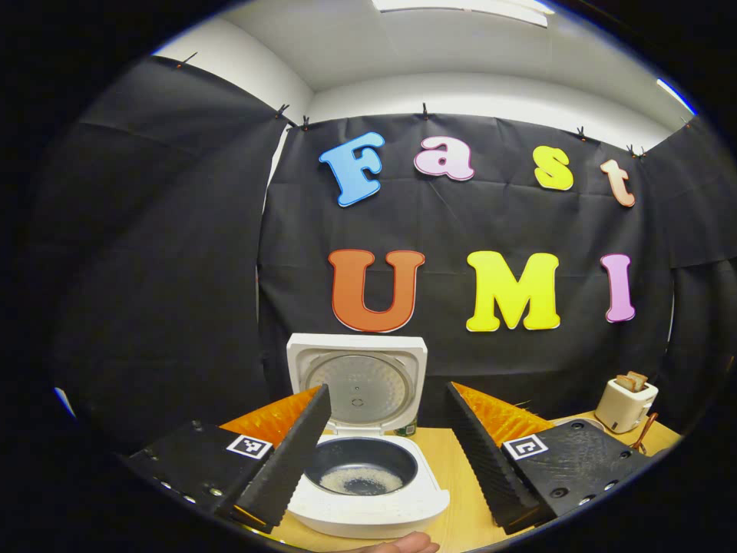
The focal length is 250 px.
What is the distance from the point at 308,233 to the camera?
839mm

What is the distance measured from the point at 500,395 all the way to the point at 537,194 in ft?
2.639

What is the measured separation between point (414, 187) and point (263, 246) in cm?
59.1

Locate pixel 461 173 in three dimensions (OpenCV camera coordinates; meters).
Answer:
(0.323, -0.427, 0.764)

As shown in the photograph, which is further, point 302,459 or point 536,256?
point 536,256

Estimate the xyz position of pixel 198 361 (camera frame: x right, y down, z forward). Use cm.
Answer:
(-51.5, 27.4, 55.7)

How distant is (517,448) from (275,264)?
86.8cm

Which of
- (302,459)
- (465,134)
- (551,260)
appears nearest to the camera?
(302,459)

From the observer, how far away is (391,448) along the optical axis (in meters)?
0.339

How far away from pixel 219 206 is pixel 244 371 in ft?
1.998

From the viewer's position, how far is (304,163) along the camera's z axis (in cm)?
89.5

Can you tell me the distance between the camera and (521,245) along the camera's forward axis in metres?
0.687

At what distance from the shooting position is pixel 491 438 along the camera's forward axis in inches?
2.74

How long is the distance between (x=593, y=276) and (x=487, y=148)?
66.7 centimetres

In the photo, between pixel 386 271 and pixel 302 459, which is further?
pixel 386 271

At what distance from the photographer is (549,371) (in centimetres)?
59.2

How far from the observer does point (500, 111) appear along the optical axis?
736 millimetres

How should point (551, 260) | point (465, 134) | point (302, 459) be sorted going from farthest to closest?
point (465, 134) > point (551, 260) > point (302, 459)

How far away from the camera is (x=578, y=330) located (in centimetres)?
56.9

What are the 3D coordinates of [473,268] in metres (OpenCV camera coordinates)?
(0.327, -0.030, 0.717)

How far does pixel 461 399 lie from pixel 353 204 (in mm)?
820

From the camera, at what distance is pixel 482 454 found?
0.216 feet
